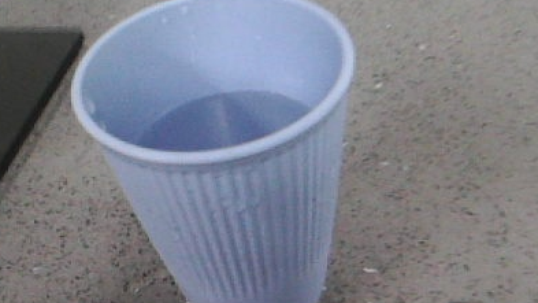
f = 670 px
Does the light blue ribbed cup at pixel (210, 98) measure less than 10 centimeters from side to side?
yes
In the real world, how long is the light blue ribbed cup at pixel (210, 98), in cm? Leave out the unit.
10.5
